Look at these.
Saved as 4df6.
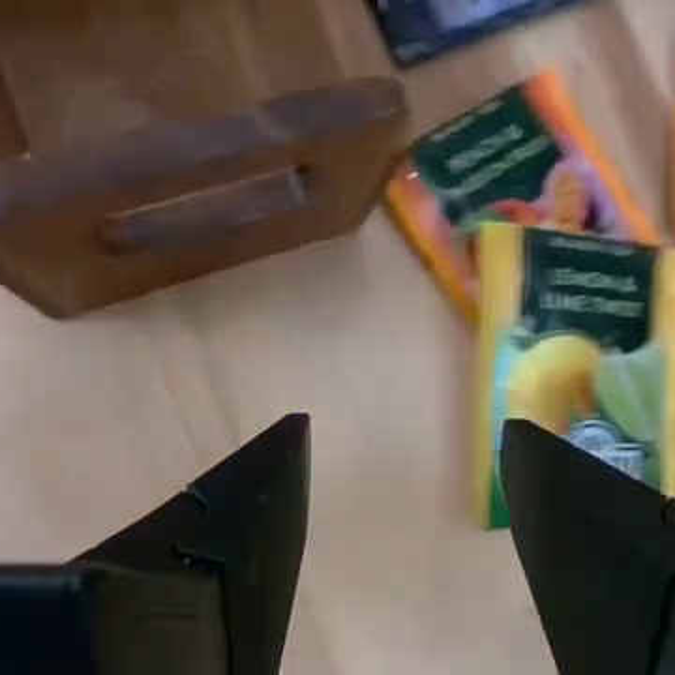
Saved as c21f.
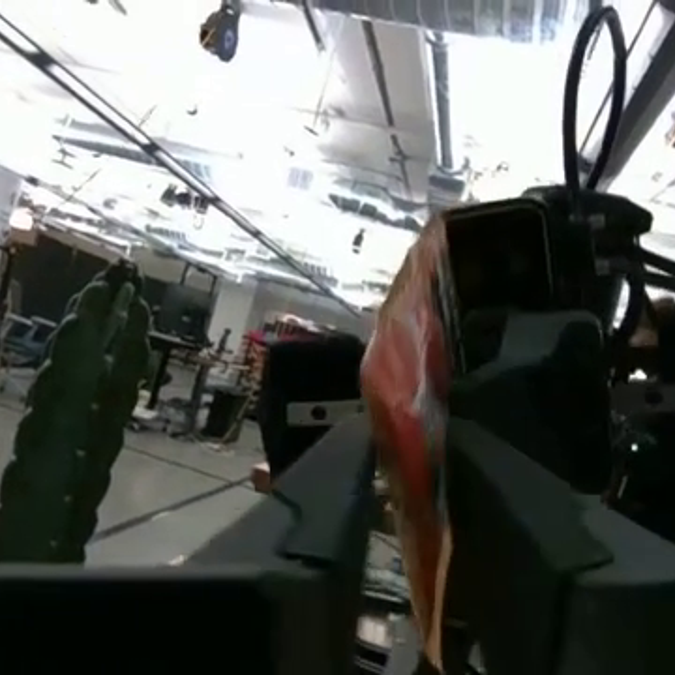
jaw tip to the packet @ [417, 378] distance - 1.8 cm
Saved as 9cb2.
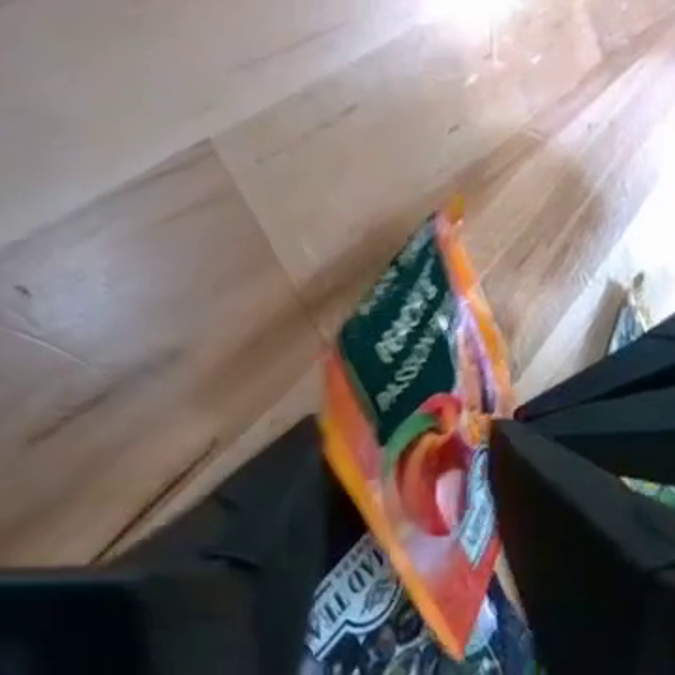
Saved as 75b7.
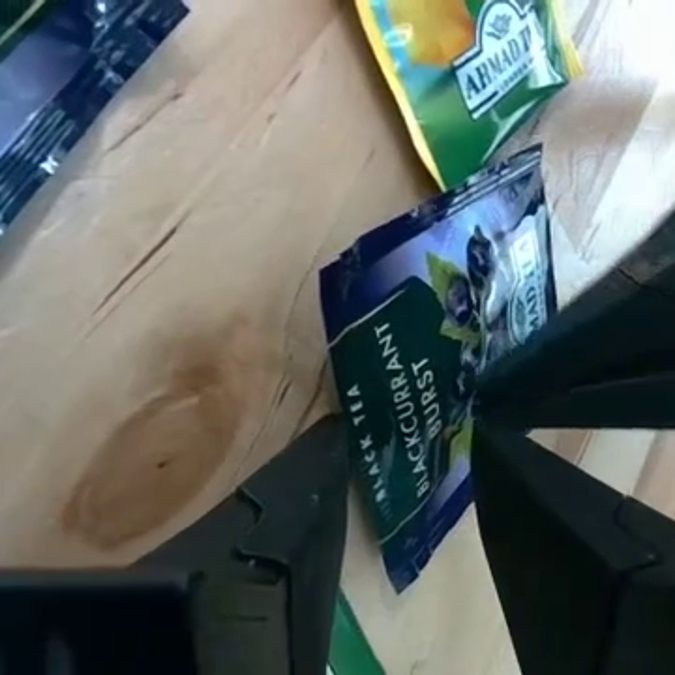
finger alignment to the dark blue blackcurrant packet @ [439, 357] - 0.4 cm to the right / 1.5 cm up
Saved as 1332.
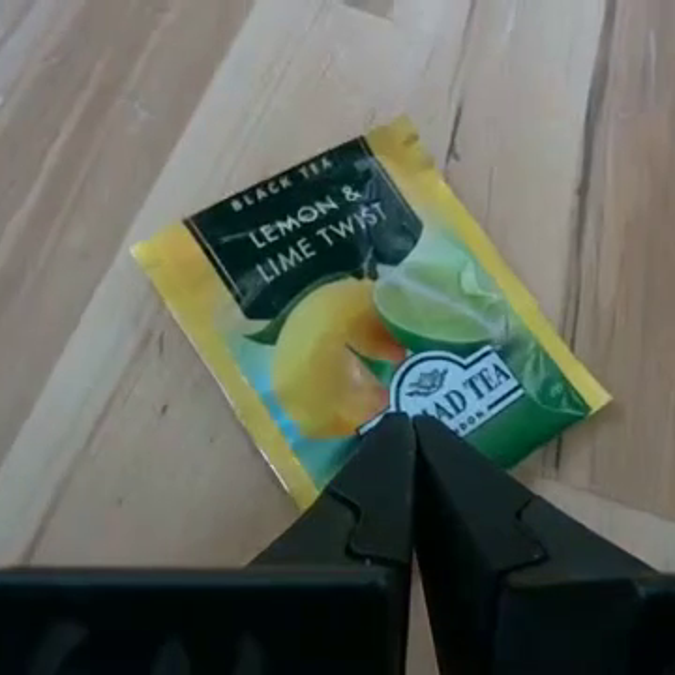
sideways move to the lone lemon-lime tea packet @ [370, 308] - 0.9 cm to the left
